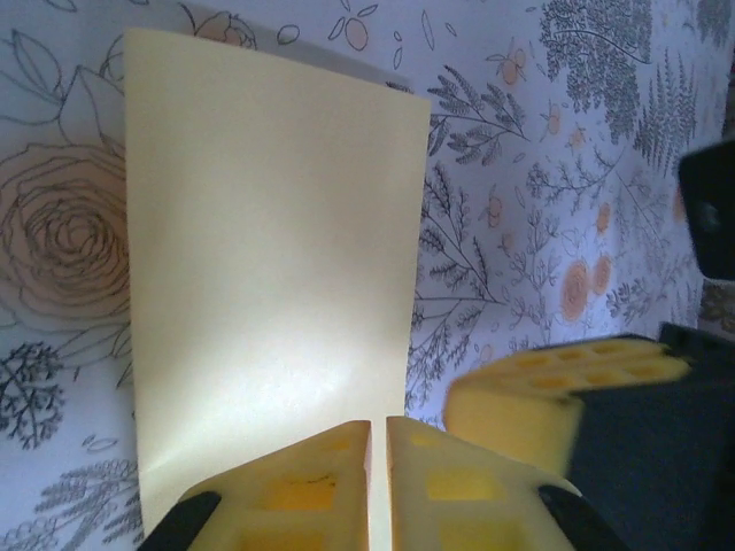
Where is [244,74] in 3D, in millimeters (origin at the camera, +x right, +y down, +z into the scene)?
(-32, -51, 111)

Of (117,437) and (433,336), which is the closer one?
(117,437)

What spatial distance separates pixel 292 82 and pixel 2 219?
0.243ft

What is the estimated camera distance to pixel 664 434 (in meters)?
0.102

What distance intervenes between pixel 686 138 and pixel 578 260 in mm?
226

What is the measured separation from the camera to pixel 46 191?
9.2cm

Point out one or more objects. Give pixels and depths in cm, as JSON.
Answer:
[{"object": "paper", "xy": [270, 264], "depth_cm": 12.4}]

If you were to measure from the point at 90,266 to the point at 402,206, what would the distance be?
0.324ft

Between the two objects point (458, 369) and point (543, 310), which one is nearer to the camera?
point (458, 369)

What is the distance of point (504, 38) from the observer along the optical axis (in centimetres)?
19.3

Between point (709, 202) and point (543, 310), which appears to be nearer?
point (709, 202)

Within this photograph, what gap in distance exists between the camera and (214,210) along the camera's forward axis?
0.364ft

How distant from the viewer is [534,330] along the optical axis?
24.7 centimetres

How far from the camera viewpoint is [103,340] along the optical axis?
0.338ft

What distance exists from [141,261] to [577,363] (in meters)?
0.121

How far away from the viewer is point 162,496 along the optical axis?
0.116m

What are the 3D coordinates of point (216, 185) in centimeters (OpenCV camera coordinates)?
(-3.8, -2.2, 11.0)

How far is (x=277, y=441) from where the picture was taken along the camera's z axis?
135 millimetres
